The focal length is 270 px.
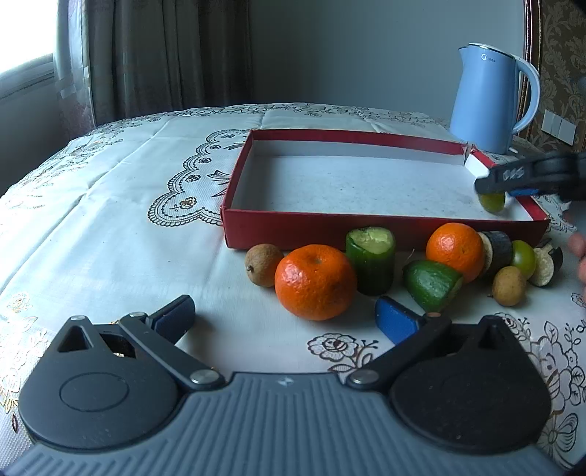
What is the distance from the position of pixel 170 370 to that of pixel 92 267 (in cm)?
16.3

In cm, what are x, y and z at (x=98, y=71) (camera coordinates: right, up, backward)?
(-52.3, 44.9, -52.8)

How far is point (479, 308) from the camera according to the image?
0.143 meters

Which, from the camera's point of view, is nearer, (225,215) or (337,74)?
(225,215)

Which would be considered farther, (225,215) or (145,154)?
(145,154)

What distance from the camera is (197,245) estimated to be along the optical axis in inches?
7.80

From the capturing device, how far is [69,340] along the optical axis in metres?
0.069

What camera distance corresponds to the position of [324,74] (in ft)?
3.510

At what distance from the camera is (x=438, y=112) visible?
38.08 inches

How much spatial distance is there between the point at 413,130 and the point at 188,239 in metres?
0.471

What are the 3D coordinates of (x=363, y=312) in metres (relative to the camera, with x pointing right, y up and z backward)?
(0.046, -0.046, -0.151)

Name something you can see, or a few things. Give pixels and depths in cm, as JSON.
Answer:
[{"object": "table", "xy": [109, 204], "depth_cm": 24.8}, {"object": "embroidered tablecloth", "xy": [190, 182], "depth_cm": 28.1}, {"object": "blue electric kettle", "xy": [487, 98], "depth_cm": 38.2}]

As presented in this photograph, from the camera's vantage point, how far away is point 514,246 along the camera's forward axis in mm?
155

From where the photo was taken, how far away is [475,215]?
0.234m

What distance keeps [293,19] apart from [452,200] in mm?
1173

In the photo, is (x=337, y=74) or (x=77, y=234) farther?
(x=337, y=74)

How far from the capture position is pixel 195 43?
790 millimetres

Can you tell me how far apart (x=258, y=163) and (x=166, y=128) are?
277 millimetres
